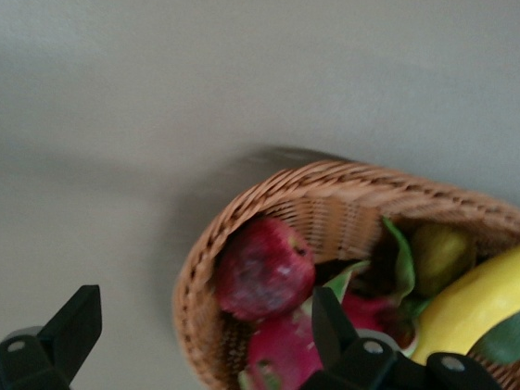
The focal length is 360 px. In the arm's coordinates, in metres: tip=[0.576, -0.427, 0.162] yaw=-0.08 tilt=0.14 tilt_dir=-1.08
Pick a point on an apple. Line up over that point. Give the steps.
Apple: at (264, 269)
Where the gripper would land: (204, 228)
Gap right in the image ≈ 0.042 m
Gap up in the image ≈ -0.028 m
Image right, in the arm's axes = (cos(yaw), sin(yaw)) = (cos(-0.08), sin(-0.08)) = (0.997, -0.080)
Image up, in the arm's axes = (-sin(yaw), cos(yaw)) = (0.080, 0.997)
Move = gap right × image right + gap up × image up = 0.042 × (0.997, -0.080) + (-0.028) × (0.080, 0.997) = (0.040, -0.031) m
Goal = tip + move = (0.576, -0.427) + (0.040, -0.031) = (0.616, -0.458) m
Length of the move = √(0.040² + (-0.031)²) = 0.051 m
Lined up to begin with (within 0.02 m)? 0.051 ≥ 0.02, so no
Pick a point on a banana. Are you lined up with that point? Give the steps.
Banana: at (476, 302)
Where the gripper would land: (204, 228)
Gap right in the image ≈ 0.198 m
Gap up in the image ≈ -0.058 m
Image right, in the arm's axes = (cos(yaw), sin(yaw)) = (cos(-0.08), sin(-0.08)) = (0.997, -0.080)
Image up, in the arm's axes = (-sin(yaw), cos(yaw)) = (0.080, 0.997)
Move = gap right × image right + gap up × image up = 0.198 × (0.997, -0.080) + (-0.058) × (0.080, 0.997) = (0.193, -0.074) m
Goal = tip + move = (0.576, -0.427) + (0.193, -0.074) = (0.769, -0.501) m
Length of the move = √(0.193² + (-0.074)²) = 0.207 m
Lined up (within 0.02 m)? 0.207 ≥ 0.02, so no
